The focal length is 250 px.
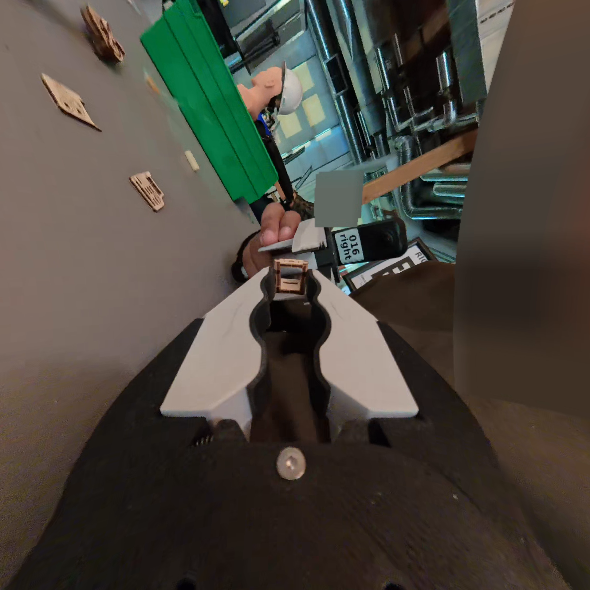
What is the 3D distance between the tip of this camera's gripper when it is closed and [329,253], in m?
0.13

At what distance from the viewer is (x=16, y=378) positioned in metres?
0.08

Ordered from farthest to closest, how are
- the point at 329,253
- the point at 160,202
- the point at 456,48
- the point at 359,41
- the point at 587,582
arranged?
the point at 359,41
the point at 456,48
the point at 329,253
the point at 160,202
the point at 587,582

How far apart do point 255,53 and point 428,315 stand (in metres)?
1.36

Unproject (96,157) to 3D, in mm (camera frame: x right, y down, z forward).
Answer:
(-135, -94, 169)

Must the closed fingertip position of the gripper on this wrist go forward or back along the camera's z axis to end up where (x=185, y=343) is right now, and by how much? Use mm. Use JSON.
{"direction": "back", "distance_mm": 69}

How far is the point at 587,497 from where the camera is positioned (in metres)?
0.12

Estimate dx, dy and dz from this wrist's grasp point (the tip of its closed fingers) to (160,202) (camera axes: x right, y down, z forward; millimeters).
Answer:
(-119, -68, 66)

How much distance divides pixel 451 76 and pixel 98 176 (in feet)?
10.99

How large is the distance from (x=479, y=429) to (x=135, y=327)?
0.15 metres

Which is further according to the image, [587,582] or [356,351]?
[587,582]

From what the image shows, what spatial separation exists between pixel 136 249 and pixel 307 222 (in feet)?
0.42

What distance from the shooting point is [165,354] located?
0.08m

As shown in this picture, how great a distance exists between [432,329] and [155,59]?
55.7 centimetres

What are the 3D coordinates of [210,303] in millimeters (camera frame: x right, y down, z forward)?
(-78, 8, 227)

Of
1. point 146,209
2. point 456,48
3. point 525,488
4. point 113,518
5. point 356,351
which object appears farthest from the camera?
point 456,48

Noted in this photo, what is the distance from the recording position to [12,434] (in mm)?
76

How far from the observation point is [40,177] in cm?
12.3

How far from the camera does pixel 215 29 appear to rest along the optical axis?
2399 mm

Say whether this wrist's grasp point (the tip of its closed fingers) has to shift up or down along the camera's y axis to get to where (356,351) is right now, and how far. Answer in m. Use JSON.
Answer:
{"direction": "down", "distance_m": 0.033}

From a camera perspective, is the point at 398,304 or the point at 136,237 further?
the point at 398,304

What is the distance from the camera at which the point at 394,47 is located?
11.213 feet

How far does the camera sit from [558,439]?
0.14m

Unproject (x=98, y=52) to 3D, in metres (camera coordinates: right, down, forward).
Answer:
(-0.186, -0.229, 0.234)

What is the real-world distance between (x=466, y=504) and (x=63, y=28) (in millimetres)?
364

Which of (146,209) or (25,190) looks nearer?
(25,190)

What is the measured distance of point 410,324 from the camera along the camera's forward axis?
9.98 inches
